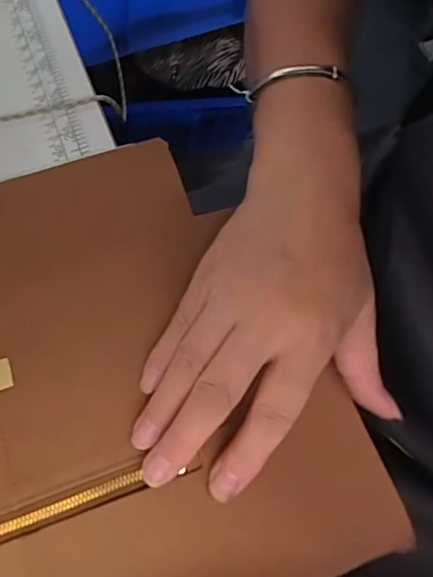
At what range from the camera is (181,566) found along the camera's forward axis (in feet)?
0.834

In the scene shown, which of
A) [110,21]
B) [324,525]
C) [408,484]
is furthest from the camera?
[110,21]

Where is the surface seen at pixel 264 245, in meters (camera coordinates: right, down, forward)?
(0.022, -0.022, 0.250)

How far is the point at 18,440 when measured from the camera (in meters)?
0.252

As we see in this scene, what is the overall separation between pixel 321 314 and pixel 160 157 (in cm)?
13.3

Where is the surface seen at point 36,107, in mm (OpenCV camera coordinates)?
(-111, -112, 290)

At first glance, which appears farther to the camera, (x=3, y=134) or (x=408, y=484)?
(x=408, y=484)

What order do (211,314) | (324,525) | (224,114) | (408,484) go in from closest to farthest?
(211,314)
(324,525)
(408,484)
(224,114)

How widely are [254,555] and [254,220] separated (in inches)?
6.19

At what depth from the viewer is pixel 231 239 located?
26.1cm

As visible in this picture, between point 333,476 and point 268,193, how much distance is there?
0.146m

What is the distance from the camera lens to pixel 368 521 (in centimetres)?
27.8

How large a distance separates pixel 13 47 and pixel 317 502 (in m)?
0.313

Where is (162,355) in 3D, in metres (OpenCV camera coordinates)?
(-0.028, 0.033, 0.263)

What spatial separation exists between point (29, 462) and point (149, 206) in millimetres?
147

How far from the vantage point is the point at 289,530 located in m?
0.271

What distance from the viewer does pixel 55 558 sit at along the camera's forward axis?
0.803 feet

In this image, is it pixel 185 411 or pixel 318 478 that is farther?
pixel 318 478

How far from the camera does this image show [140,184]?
29.1 centimetres

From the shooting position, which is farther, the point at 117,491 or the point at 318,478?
the point at 318,478

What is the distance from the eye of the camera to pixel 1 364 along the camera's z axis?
255 mm

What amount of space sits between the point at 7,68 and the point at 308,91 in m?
0.185

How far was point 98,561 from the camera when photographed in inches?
9.78
